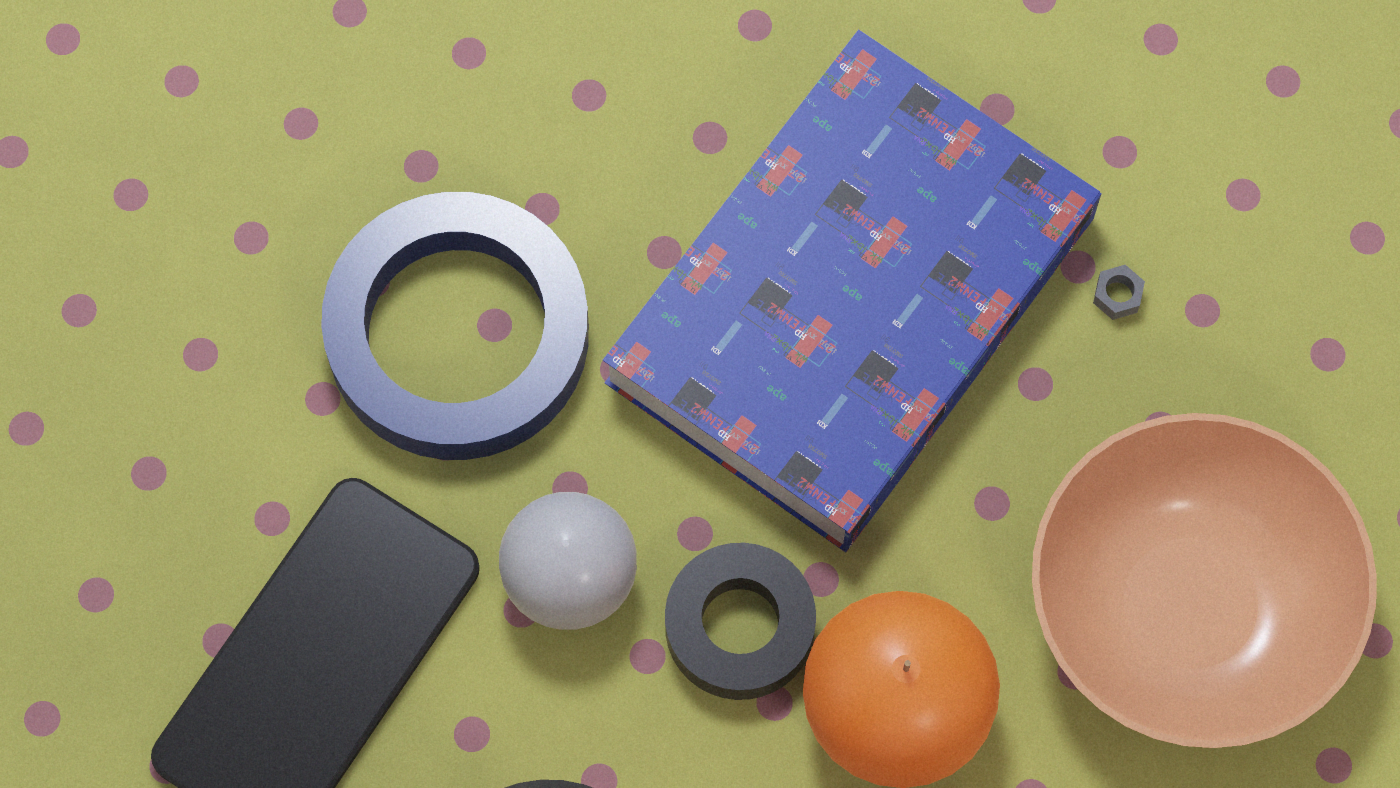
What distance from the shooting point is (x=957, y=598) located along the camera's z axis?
1.529 metres

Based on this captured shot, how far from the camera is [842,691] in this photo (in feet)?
4.758

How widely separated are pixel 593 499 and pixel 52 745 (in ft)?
0.805

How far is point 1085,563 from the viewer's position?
1.521m

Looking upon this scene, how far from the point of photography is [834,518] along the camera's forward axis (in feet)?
4.938

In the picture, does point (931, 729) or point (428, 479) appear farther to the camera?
point (428, 479)

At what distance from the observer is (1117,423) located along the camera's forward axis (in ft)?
5.090

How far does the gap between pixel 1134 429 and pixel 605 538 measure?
0.221m

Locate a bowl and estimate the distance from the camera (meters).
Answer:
[1204, 580], 1.527 meters

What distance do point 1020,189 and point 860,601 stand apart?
0.197 meters

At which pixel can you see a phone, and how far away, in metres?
(320,649), 1.514 metres

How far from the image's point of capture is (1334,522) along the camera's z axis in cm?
150.5

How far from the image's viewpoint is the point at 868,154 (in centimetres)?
155.2

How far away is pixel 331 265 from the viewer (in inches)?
61.87

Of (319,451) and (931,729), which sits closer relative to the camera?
(931,729)

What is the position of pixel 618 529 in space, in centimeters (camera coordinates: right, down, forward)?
(-3.3, 5.5, 149.0)

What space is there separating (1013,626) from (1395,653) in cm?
15.9

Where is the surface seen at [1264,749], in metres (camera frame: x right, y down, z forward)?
(0.232, 0.146, 1.511)
